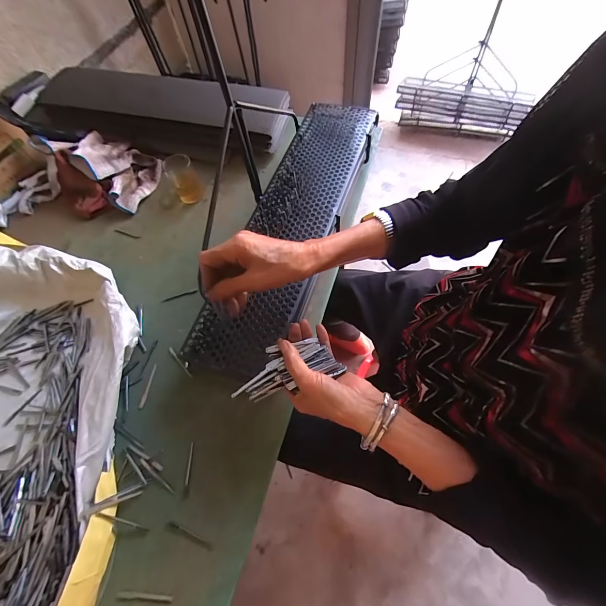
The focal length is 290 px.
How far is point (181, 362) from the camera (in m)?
0.473
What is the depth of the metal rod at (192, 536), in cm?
36.9
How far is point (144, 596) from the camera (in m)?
0.345
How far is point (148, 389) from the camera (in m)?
0.461
